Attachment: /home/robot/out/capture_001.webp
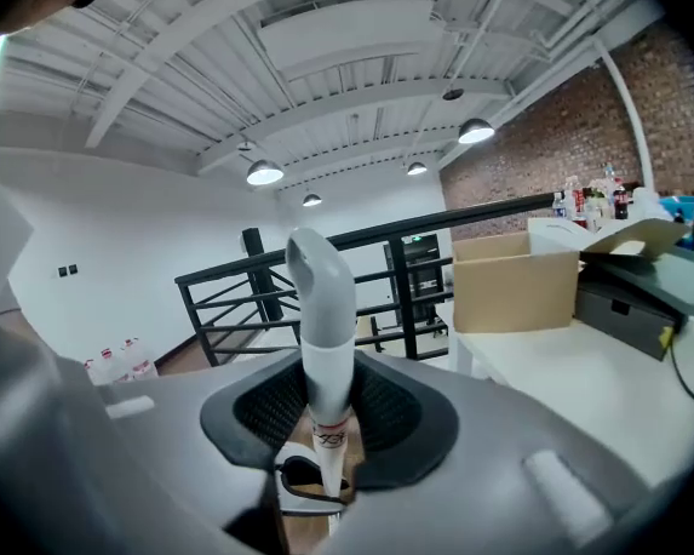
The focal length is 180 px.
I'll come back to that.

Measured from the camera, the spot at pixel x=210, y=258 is 268 cm away.
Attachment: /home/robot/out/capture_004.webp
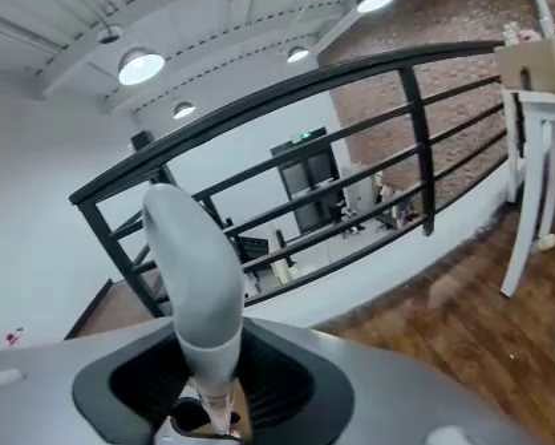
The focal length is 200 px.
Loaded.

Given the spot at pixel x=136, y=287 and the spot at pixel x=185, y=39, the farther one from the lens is the spot at pixel x=185, y=39.
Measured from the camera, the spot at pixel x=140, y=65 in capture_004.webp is 134 cm away.
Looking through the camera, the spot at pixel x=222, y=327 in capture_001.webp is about 107 cm away.
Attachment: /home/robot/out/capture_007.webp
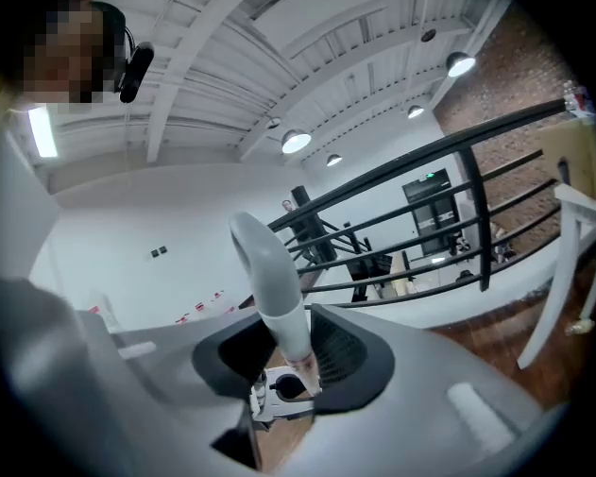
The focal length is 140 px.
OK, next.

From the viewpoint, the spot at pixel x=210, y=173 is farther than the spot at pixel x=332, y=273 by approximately 41 cm.
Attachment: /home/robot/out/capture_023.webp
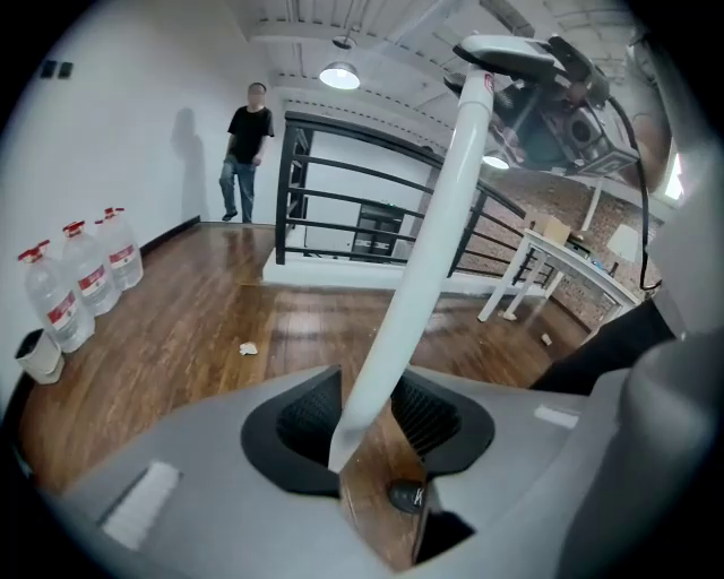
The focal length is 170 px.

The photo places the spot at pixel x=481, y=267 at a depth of 408 cm.
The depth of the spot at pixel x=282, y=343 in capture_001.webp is 211 cm.
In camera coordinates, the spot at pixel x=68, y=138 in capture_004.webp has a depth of 163 cm.
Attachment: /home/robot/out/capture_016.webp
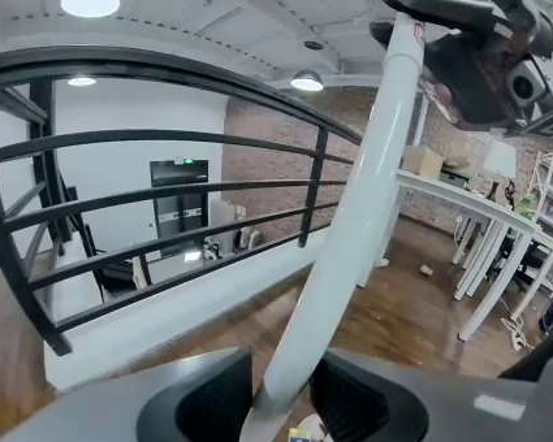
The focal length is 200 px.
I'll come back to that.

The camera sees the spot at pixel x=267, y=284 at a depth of 108 cm.
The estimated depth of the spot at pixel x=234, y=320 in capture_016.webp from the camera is 81 cm.
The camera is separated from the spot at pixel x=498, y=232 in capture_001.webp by 349 cm.
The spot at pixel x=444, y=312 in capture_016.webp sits 99 cm from the camera.
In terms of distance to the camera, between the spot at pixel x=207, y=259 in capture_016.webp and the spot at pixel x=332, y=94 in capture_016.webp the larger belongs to the spot at pixel x=207, y=259 in capture_016.webp.
